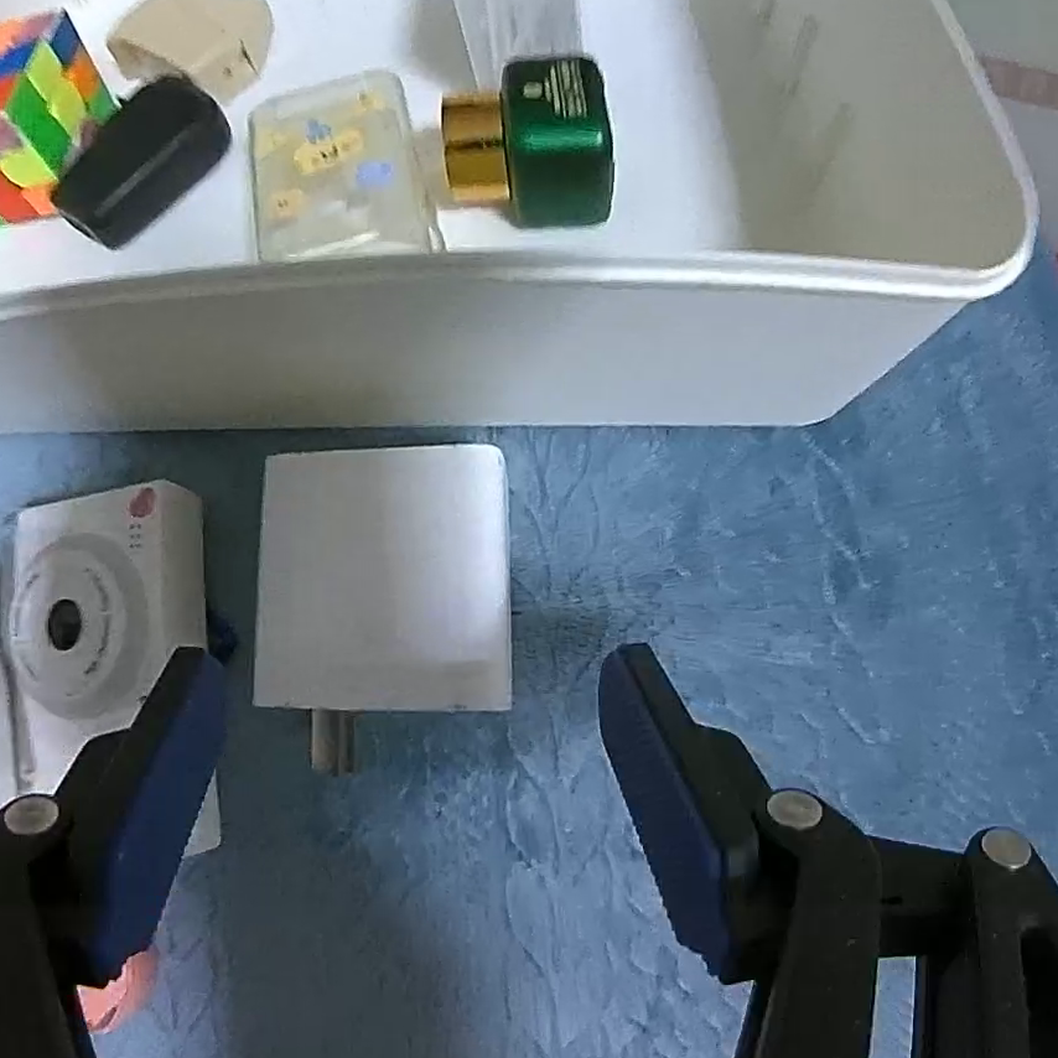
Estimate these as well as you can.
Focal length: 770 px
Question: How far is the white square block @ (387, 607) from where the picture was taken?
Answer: Roughly 15 centimeters.

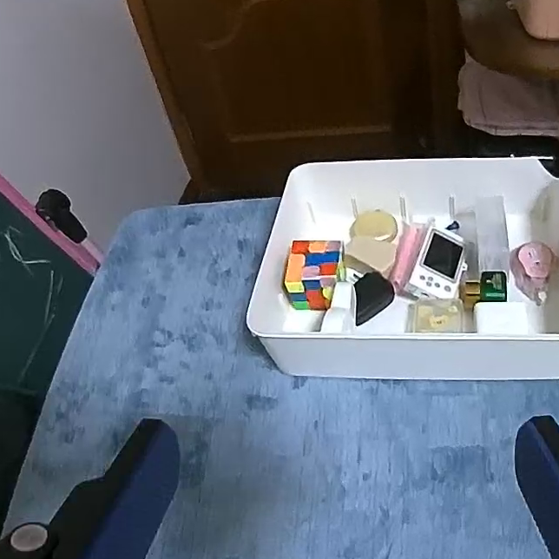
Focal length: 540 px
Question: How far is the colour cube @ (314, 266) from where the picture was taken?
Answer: Roughly 53 centimeters.

